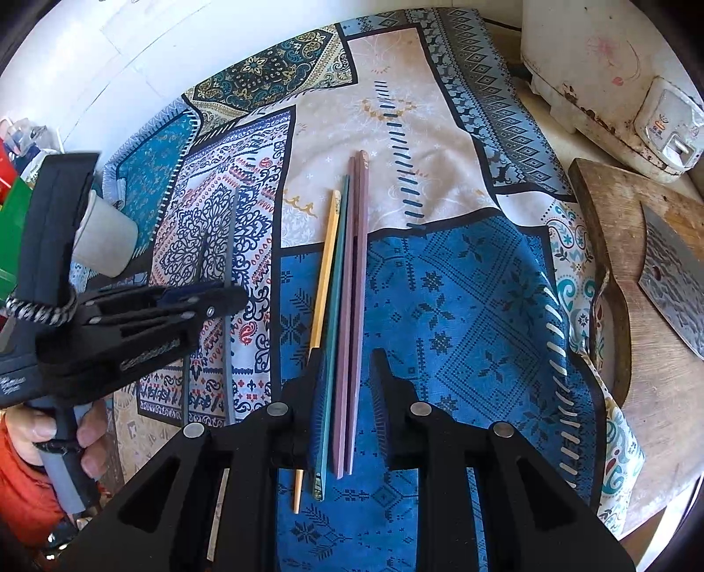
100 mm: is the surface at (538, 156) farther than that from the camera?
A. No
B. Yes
B
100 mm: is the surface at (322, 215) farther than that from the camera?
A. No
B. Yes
B
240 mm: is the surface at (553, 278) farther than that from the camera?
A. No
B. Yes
A
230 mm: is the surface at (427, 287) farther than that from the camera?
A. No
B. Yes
A
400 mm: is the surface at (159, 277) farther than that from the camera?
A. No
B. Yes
A
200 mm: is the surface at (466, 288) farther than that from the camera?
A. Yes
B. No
B
